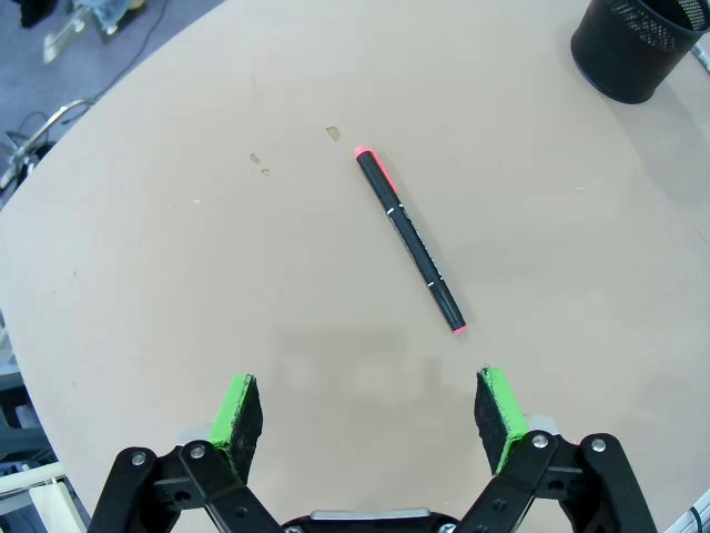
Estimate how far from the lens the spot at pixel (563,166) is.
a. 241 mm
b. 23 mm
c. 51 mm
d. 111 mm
a. 241 mm
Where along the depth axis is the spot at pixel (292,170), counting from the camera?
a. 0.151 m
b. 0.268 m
b. 0.268 m
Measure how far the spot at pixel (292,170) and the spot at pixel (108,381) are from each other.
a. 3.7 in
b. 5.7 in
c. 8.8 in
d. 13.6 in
c. 8.8 in
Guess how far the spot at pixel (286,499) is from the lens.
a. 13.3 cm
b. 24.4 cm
b. 24.4 cm
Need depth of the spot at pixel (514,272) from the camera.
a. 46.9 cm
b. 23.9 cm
b. 23.9 cm
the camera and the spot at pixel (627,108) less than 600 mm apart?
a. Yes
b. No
a. Yes
